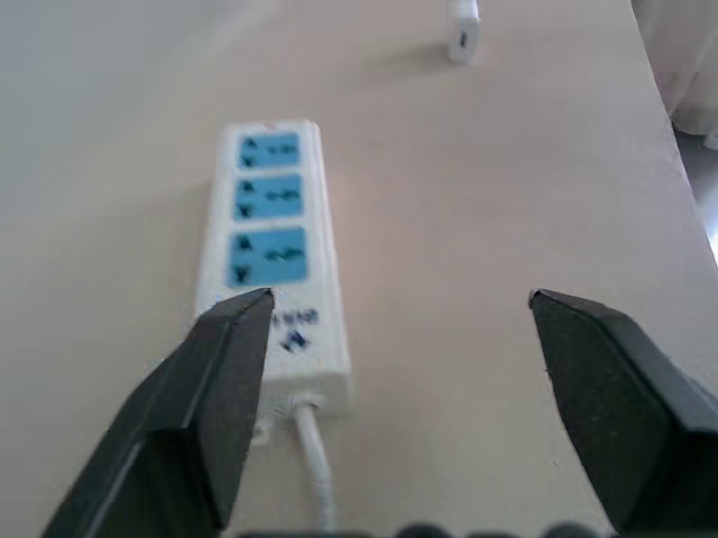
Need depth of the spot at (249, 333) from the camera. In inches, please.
It's about 3.3in away.
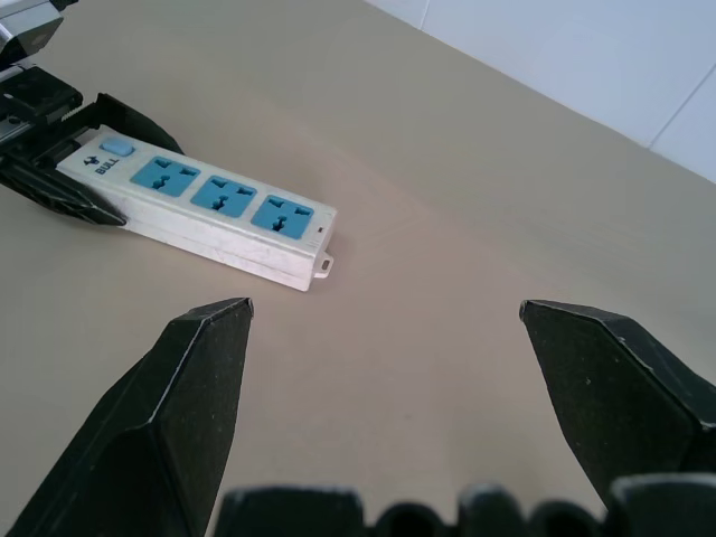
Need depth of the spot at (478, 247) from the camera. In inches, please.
It's about 15.2in away.
